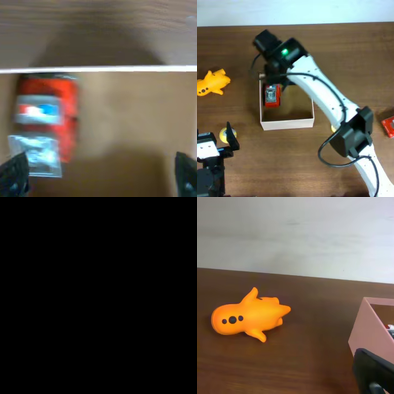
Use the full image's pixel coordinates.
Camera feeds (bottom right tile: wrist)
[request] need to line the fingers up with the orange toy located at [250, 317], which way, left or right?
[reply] Left for the orange toy located at [250, 317].
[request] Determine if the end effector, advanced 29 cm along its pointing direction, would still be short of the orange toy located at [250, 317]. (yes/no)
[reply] No
